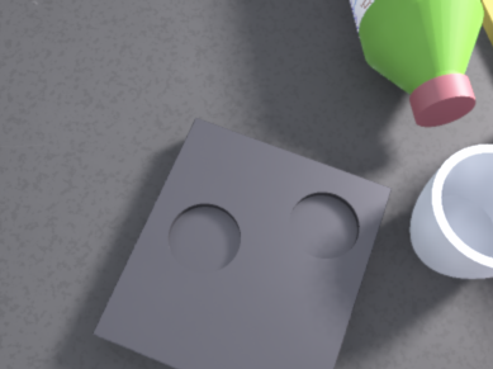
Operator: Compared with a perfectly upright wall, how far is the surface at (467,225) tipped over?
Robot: Approx. 90°.
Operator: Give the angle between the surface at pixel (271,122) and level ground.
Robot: Approx. 0°.
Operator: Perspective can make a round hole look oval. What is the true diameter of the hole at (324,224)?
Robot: Approx. 3.6 centimeters.
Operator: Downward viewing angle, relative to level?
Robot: Approx. 67°.
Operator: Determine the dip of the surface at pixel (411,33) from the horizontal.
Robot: Approx. 49°.
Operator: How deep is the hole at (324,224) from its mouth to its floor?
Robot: Approx. 0.5 centimeters.
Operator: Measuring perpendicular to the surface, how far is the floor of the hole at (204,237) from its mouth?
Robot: Approx. 0.5 centimeters.
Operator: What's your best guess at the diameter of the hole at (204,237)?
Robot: Approx. 3.6 centimeters.
